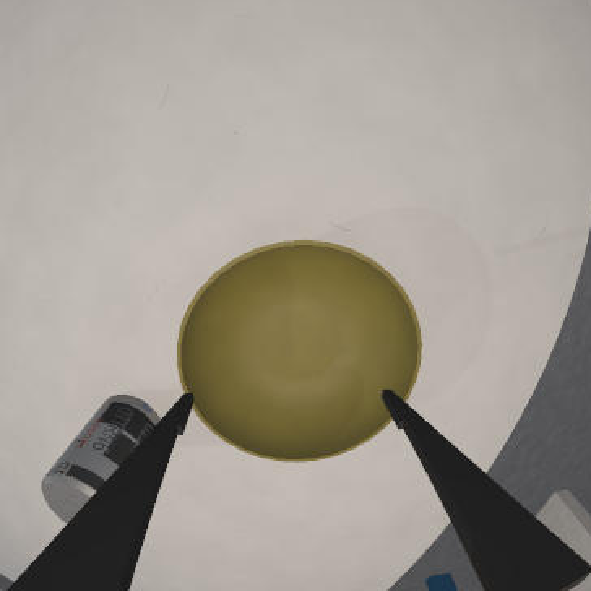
- my fingertips and the can at [96, 453]: how far apart? Give it in centimetres.
- 15.9 cm.
- Would you say the bowl at [297, 349] is less than 9 cm from the gripper's fingertips? Write 1 for yes and 0 for no.
- 0
- How far to the left or right of where the gripper is pointing is the spot at pixel [437, 346]? Give it in centimetres.
- Right 13.9 cm.
